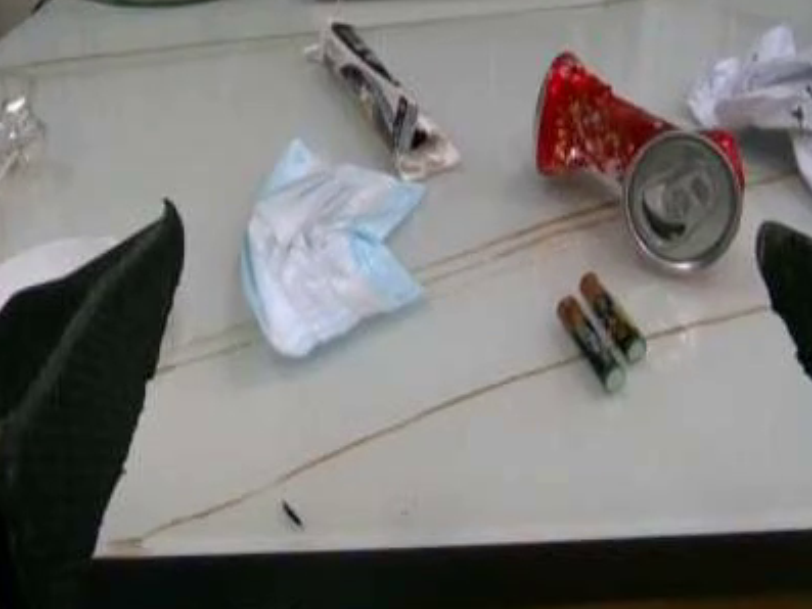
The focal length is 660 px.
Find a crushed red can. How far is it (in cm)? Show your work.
Position in the image: (684, 178)
Edges: (537, 121), (738, 221)
Span in the image = sqrt((738 - 537)**2 + (221 - 121)**2) = 225 px
Physical span ~ 11.0 cm
Distance = focal length * physical span / span in the image = 660 * 11.0 / 225 = 32.3 cm
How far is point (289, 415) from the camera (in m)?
0.269
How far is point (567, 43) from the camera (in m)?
0.564
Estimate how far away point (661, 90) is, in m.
0.487
